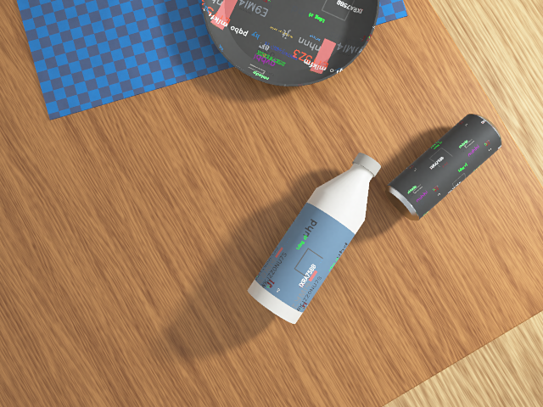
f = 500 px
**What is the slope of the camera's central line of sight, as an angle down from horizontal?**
87°.

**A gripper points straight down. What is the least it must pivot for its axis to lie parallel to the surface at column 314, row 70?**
63°.

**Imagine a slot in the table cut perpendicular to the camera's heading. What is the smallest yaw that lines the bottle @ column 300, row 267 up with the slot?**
56°.

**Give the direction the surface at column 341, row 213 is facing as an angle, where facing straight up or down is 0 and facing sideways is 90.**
7°.

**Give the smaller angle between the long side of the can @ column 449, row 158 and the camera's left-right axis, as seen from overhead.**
41°.

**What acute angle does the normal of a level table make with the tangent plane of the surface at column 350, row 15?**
89°.

